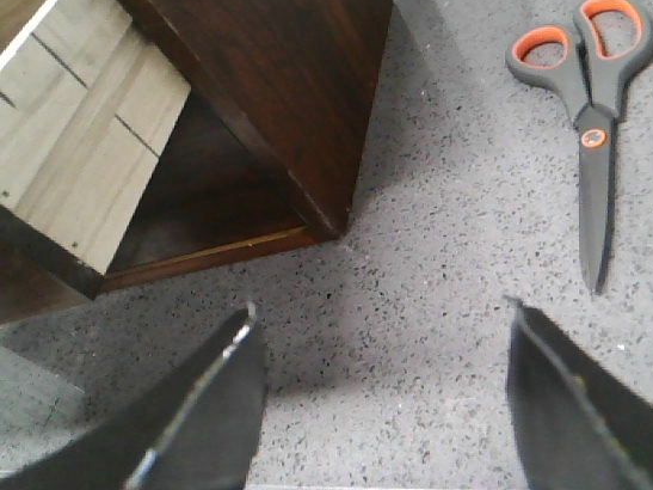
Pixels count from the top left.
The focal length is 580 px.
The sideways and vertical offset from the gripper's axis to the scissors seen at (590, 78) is 9.4 cm right and 2.5 cm up.
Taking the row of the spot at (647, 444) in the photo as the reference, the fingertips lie above it.
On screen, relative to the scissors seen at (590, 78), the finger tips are lower.
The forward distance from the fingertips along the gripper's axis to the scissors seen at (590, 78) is 16.6 cm.
